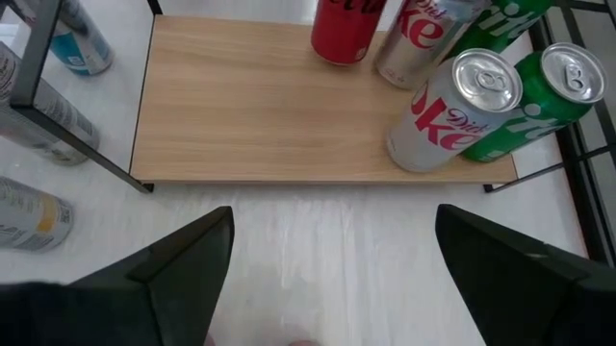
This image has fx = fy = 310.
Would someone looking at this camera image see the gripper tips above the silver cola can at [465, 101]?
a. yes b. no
b.
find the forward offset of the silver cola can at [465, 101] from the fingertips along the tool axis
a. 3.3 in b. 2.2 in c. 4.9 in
c.
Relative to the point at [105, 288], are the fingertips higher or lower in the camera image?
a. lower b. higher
b.
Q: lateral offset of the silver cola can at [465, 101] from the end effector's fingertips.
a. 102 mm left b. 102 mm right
b.
